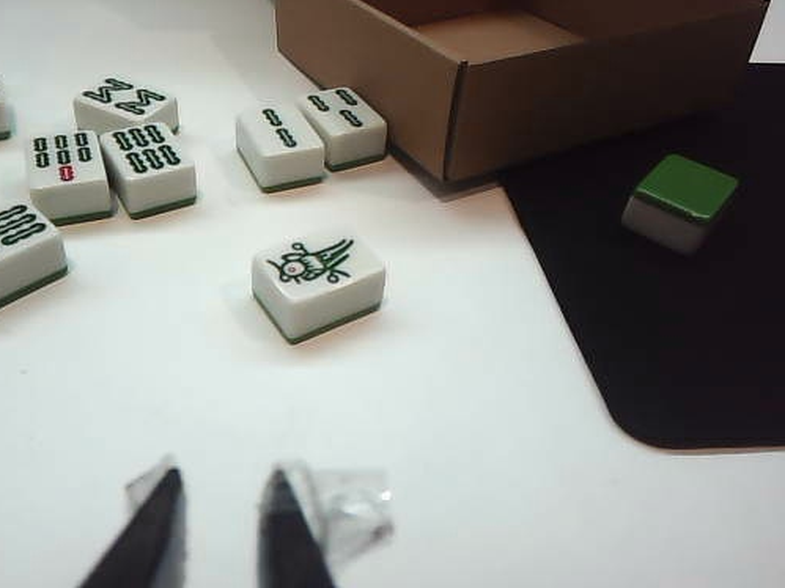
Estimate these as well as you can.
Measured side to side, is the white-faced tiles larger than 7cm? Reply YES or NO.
NO
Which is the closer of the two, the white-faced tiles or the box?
The white-faced tiles
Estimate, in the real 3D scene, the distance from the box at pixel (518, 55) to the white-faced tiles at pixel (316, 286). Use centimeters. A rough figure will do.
Roughly 14cm
